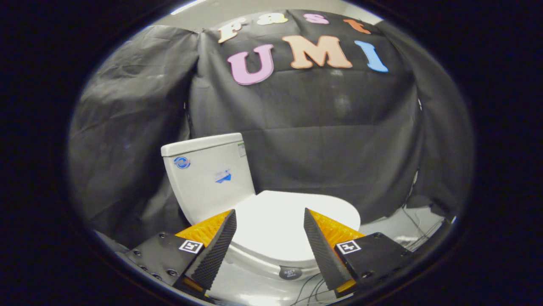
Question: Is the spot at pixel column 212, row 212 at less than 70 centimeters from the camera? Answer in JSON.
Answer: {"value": true}

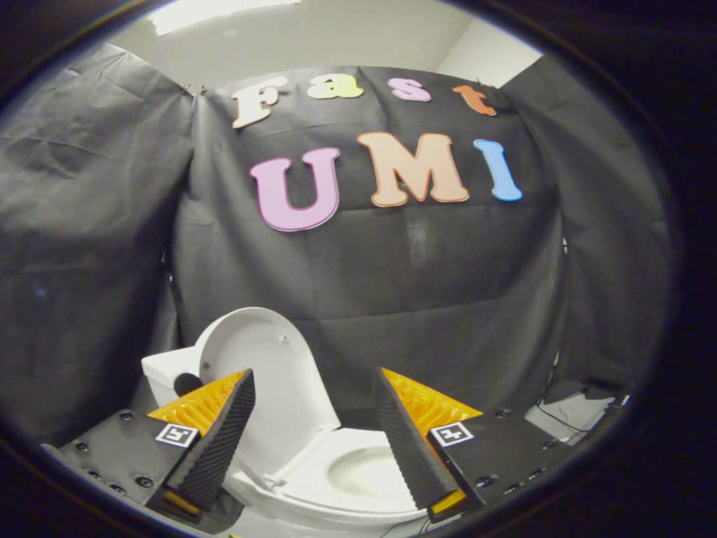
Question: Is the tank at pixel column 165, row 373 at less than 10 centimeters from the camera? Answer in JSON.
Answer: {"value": false}

